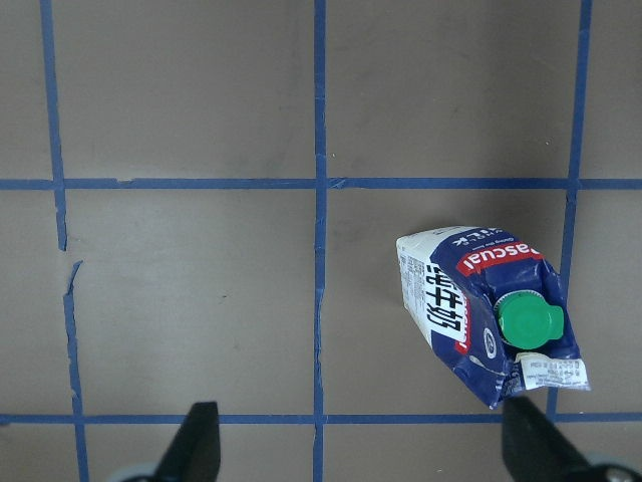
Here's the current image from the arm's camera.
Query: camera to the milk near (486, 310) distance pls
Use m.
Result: The camera sees the milk near (486, 310) at a depth of 0.266 m.
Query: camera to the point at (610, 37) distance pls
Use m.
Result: The camera sees the point at (610, 37) at a depth of 0.418 m.
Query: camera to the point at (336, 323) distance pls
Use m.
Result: The camera sees the point at (336, 323) at a depth of 0.461 m.
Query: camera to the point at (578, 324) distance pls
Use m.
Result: The camera sees the point at (578, 324) at a depth of 0.464 m.
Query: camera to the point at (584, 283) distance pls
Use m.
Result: The camera sees the point at (584, 283) at a depth of 0.457 m.
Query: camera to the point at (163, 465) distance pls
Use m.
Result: The camera sees the point at (163, 465) at a depth of 0.112 m.
